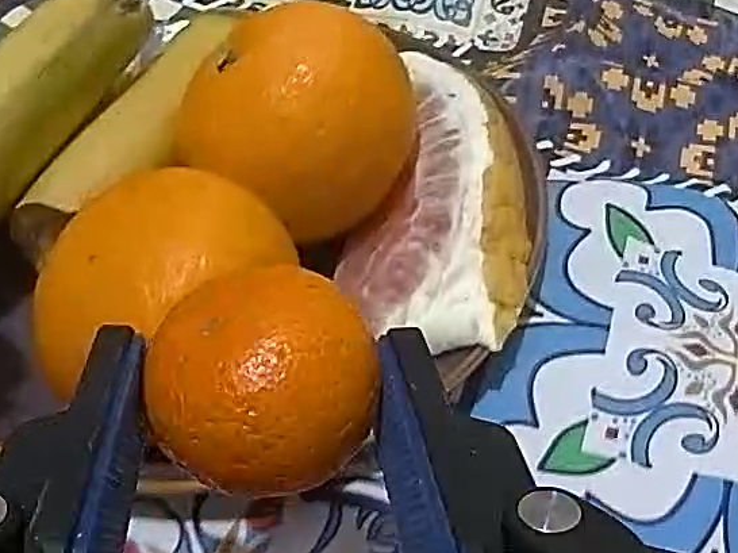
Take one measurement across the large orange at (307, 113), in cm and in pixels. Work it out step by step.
Actual span ≈ 5.6 cm
Edges: (218, 51), (399, 177)
Span in the image = √((399 − 218)² + (177 − 51)²) = 221 px
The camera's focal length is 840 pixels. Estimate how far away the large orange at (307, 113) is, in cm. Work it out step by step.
Distance = focal length × actual span ÷ span in the image = 840 × 5.6 ÷ 221 = 21.3 cm
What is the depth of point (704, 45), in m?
0.293
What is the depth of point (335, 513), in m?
0.172
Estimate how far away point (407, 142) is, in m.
0.210
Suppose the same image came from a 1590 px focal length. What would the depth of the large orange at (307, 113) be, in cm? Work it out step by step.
Distance = focal length × actual span ÷ span in the image = 1590 × 5.6 ÷ 221 = 40.3 cm
